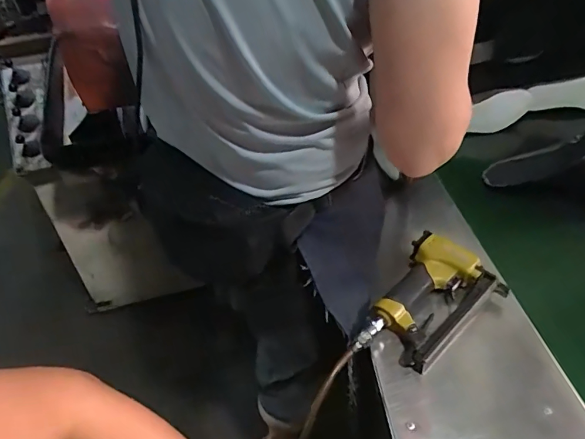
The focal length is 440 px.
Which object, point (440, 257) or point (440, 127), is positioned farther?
point (440, 257)

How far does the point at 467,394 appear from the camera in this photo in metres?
0.52

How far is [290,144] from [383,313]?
0.897 ft

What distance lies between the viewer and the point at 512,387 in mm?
518

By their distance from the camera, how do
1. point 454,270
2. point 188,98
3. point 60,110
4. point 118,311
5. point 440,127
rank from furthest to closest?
point 118,311 → point 60,110 → point 454,270 → point 188,98 → point 440,127

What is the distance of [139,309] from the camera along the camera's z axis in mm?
1456

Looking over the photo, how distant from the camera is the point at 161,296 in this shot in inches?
57.27

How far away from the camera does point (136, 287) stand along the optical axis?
1430 millimetres

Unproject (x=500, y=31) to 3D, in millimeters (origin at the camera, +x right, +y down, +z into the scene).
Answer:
(611, -552, 1290)

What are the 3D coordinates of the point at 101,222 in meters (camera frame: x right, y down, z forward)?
(-0.549, 0.008, 1.263)

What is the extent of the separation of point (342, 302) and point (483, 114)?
0.68 m

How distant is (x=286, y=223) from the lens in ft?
1.67

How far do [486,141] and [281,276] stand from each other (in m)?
0.69

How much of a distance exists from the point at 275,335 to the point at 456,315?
1.026ft

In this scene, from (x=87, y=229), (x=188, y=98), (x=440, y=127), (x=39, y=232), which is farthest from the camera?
(x=39, y=232)

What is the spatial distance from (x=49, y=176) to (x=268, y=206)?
836 millimetres

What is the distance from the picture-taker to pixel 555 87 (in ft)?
3.54

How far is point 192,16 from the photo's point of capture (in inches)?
16.57

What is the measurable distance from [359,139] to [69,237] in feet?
3.79

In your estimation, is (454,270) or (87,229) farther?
(87,229)

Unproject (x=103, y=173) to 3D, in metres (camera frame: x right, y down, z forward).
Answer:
(-0.429, -0.105, 0.994)

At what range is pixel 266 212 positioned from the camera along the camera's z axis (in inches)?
19.88
